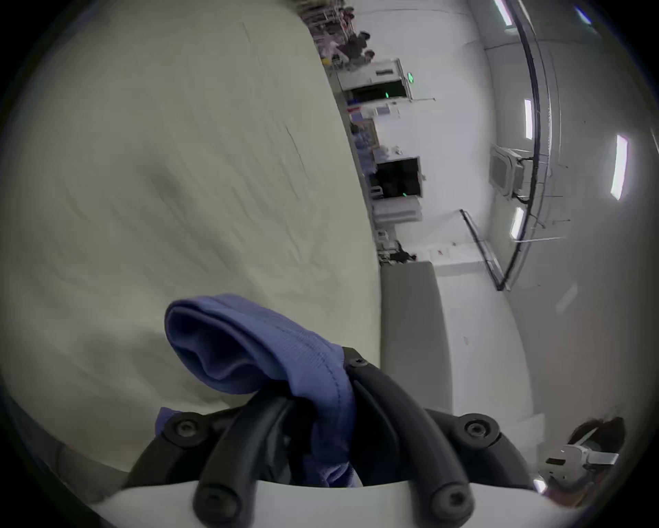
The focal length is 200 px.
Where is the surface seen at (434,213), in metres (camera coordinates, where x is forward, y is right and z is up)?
(7.200, 4.323, 2.097)

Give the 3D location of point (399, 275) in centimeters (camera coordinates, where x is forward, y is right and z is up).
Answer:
(164.5, 61.5, -9.9)

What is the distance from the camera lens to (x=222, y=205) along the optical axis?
8.63 inches

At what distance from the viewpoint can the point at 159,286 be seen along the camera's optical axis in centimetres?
13.6

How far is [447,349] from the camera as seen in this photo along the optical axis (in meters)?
1.078

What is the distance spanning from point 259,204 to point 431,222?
8638 millimetres

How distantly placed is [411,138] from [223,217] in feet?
23.896

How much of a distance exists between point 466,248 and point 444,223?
1.616 m

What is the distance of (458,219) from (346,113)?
6137 millimetres

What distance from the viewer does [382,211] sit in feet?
22.417

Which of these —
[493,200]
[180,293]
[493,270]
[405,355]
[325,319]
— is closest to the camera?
[180,293]

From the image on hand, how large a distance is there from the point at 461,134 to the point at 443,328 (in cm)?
714.3

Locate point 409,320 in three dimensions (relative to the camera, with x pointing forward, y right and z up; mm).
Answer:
(1337, 596, -413)

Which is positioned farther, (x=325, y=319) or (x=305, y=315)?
(x=325, y=319)

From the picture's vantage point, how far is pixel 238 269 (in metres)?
0.241

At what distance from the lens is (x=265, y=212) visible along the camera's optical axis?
12.04 inches

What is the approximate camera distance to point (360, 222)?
1.193 meters

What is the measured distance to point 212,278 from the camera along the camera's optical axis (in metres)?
0.200

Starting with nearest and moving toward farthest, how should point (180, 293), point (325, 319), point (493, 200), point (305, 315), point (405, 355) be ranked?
point (180, 293)
point (305, 315)
point (325, 319)
point (405, 355)
point (493, 200)

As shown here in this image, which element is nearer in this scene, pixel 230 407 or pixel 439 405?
pixel 230 407

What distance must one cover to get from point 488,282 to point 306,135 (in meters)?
9.784

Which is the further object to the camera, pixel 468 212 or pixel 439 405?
pixel 468 212

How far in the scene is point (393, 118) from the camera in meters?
5.027
